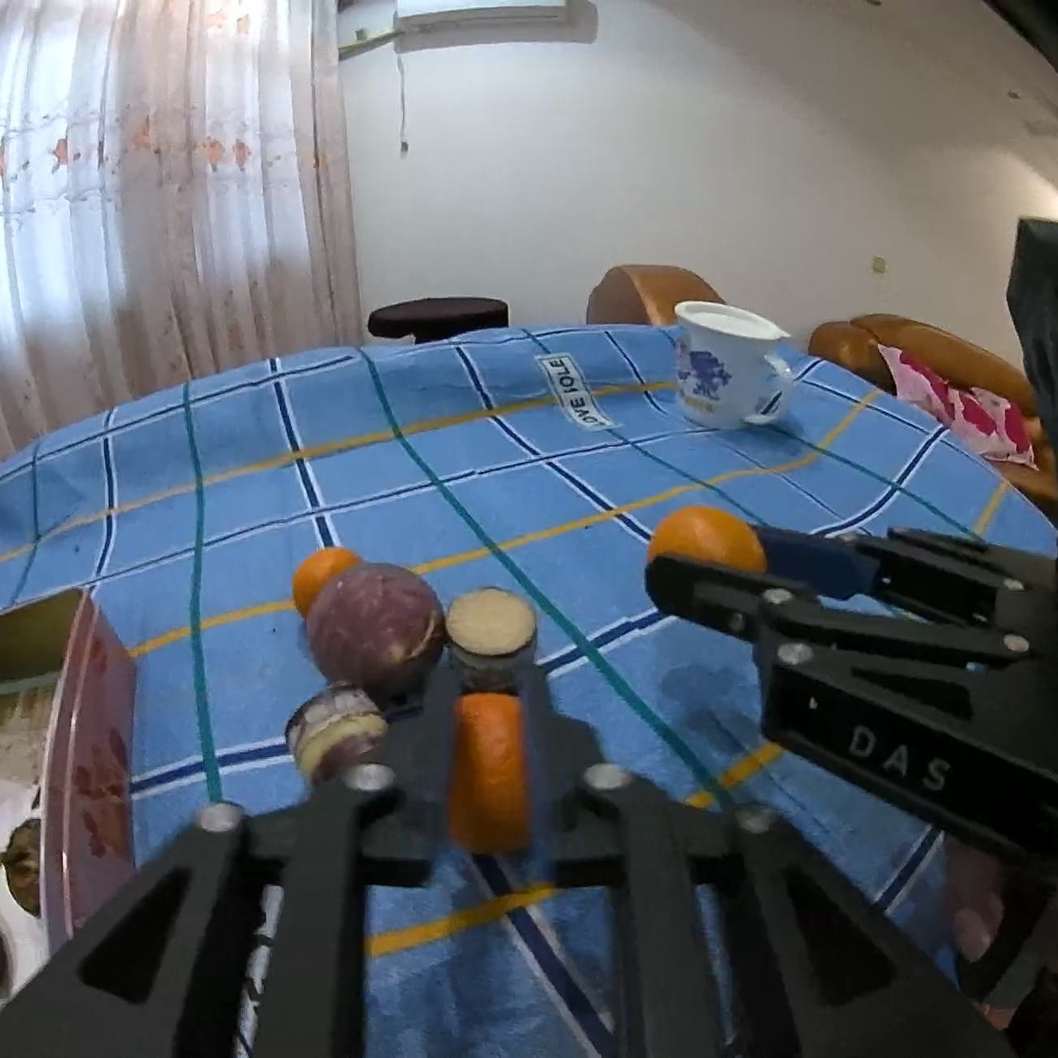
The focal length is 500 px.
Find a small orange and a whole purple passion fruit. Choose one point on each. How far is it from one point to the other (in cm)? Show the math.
Small orange: pixel (706, 534), depth ~ 14.3 cm
Whole purple passion fruit: pixel (376, 626), depth ~ 16.0 cm
Gap in the image plane ~ 10.8 cm
Depth gap = 16.0 - 14.3 = 1.7 cm
Straight-line distance = sqrt(gap in the image plane**2 + depth gap**2) = sqrt(10.8**2 + 1.7**2) = 10.9 cm
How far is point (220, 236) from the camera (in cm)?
120.4
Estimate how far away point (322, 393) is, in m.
0.359
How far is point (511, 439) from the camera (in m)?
0.364
